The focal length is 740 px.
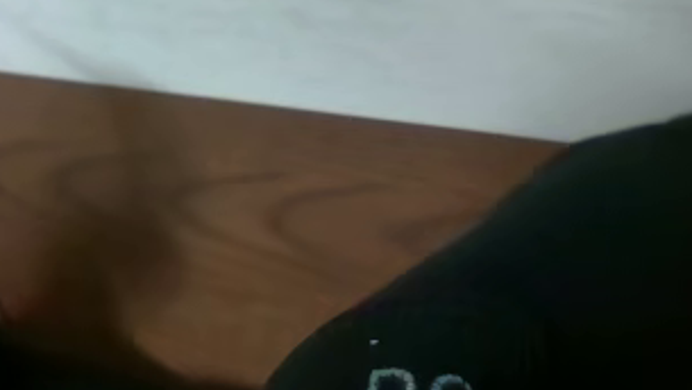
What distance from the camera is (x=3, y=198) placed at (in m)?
0.667

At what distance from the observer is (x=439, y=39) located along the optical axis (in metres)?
0.522

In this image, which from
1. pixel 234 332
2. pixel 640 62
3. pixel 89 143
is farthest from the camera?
pixel 89 143

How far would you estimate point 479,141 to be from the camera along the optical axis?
0.603 m

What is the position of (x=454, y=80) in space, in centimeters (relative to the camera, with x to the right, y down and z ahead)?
(8.4, -8.8, 55.6)

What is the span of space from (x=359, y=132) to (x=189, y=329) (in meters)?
0.210

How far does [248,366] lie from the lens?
541 mm

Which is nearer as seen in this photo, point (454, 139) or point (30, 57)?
point (454, 139)

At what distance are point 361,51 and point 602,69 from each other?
7.05 inches

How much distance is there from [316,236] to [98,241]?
18.2 cm

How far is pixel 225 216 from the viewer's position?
2.009 ft

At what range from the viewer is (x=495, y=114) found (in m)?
0.578

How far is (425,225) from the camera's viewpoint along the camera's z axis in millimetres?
573

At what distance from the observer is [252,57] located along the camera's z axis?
60.7cm

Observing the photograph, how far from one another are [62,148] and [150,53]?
12.3 cm

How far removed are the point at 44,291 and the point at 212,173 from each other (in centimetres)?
15.8

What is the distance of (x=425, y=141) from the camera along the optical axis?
0.614 metres

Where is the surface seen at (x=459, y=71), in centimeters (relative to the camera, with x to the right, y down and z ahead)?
(8.6, -9.3, 54.6)

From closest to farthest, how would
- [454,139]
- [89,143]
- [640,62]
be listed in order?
[640,62] → [454,139] → [89,143]

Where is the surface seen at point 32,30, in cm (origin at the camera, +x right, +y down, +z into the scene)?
(-27.5, -14.6, 67.0)

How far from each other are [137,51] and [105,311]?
0.731ft

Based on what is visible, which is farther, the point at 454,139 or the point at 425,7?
the point at 454,139

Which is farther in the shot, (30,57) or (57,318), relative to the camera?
(30,57)
